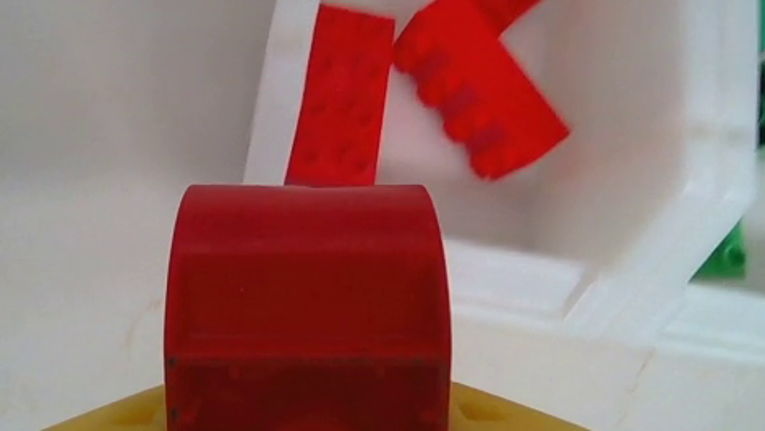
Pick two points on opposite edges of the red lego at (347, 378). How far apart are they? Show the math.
Real span: about 3.1 cm
Edges: (166, 378), (448, 378)
Span in pixels = 448 - 166 = 282 px
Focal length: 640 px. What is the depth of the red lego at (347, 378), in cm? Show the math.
Depth = focal length * real span / span in pixels = 640 * 3.1 / 282 = 7.0 cm
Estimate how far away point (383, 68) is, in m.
0.218
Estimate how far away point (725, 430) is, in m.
0.236
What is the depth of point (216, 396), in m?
0.069
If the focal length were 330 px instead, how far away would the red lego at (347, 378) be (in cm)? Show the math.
Depth = focal length * real span / span in pixels = 330 * 3.1 / 282 = 3.6 cm
